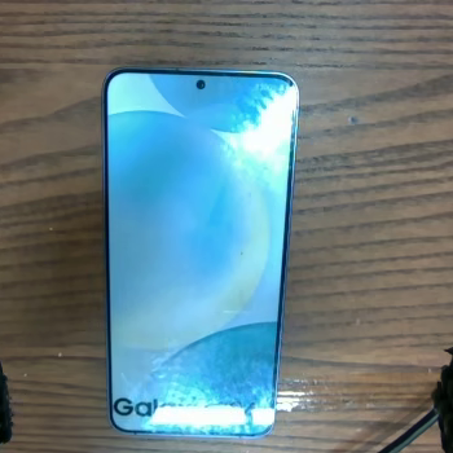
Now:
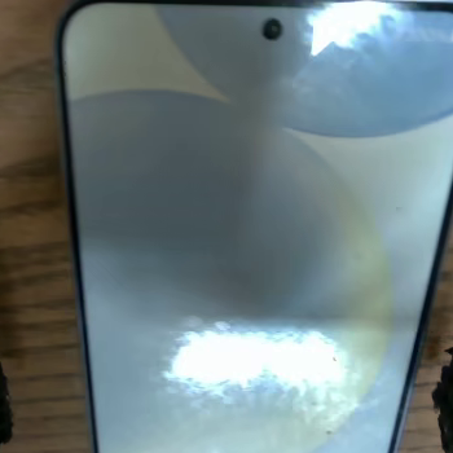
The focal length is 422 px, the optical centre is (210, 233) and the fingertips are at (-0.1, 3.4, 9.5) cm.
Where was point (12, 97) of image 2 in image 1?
[78, 115]
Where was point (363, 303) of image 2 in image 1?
[256, 222]
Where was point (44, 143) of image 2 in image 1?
[93, 137]
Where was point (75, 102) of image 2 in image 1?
[111, 116]
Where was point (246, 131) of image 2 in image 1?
[192, 131]
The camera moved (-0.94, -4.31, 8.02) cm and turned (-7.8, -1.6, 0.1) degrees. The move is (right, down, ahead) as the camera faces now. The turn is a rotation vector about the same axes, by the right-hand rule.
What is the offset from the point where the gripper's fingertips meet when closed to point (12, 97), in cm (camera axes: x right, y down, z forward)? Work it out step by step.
In image 1: (78, 115)
Lens distortion: small
With the camera's turn undone = (78, 115) rotated by (7.8, 1.6, -0.1) degrees = (84, 52)
Parallax in x = 84 - 12 = 72 px
Pixels from centre = 84 - 210 = -126 px
Depth = (focal length · move right - pixels from centre · move ahead) / parallax = (422 · (-0.94) - (-126) · 8.02) / 72 = (-396.68 - (-1010.52)) / 72 = 613.84 / 72 = 8.5 cm
Right of the camera = (x - centre x) · depth / focal length = (12 - 210) · 8.5 / 422 = -4.0 cm
Down from the camera = (y - centre y) · depth / focal length = (97 - 233) · 8.5 / 422 = -2.7 cm
Offset = (right, down, depth) - fingertips = (-4.0, -2.7, 8.5) - (-0.1, 3.4, 9.5) = (-3.9, -6.1, -1.0) cm
Would the fingertips close on that exact spot? no
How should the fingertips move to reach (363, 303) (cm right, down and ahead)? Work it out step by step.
In image 1: (256, 222)
Lens distortion: small
With the camera's turn undone = (256, 222) rotated by (7.8, 1.6, -0.1) degrees = (269, 164)
Parallax in y = 164 - 303 = -139 px
Pixels from centre = 164 - 233 = -69 px
Depth = (focal length · move down - pixels from centre · move ahead) / parallax = (422 · (-4.31) - (-69) · 8.02) / (-139) = (-1818.82 - (-553.38)) / (-139) = -1265.44 / (-139) = 9.1 cm
Right of the camera = (x - centre x) · depth / focal length = (363 - 210) · 9.1 / 422 = 3.3 cm
Down from the camera = (y - centre y) · depth / focal length = (303 - 233) · 9.1 / 422 = 1.5 cm
Offset = (right, down, depth) - fingertips = (3.3, 1.5, 9.1) - (-0.1, 3.4, 9.5) = (3.4, -1.9, -0.4) cm
Would the fingertips close on that exact spot? no
